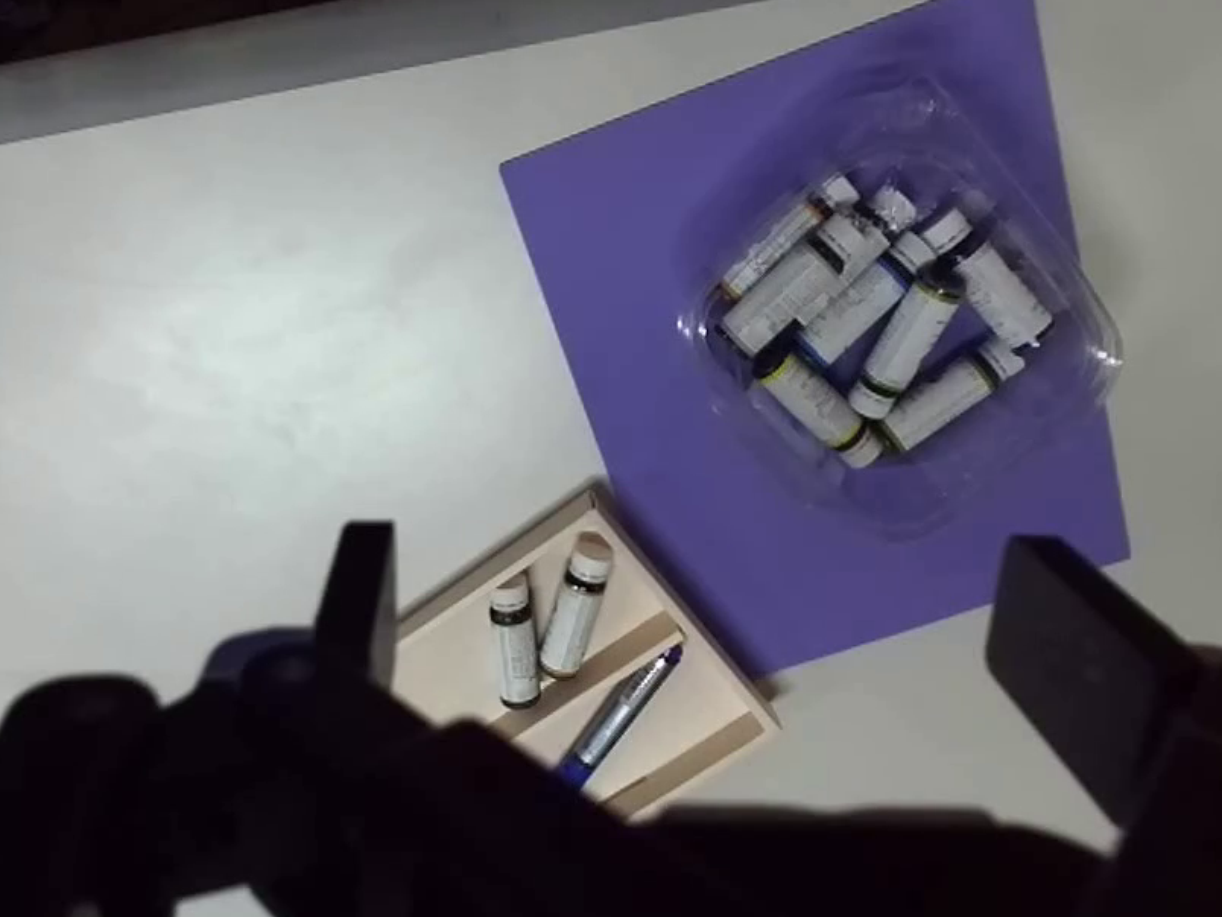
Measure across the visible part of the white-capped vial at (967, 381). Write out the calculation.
Real span: about 7.4 cm
Endpoints: (886, 437), (1011, 351)
Span in the image = sqrt((1011 - 886)^2 + (437 - 351)^2) = 152 px
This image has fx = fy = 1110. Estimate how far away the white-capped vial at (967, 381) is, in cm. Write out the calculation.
Distance = focal length * real span / span in the image = 1110 * 7.4 / 152 = 54.0 cm
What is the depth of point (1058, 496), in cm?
61.4
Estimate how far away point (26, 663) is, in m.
0.648
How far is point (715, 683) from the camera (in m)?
0.651
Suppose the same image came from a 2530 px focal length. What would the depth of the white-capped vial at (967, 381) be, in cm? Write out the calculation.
Distance = focal length * real span / span in the image = 2530 * 7.4 / 152 = 123.2 cm
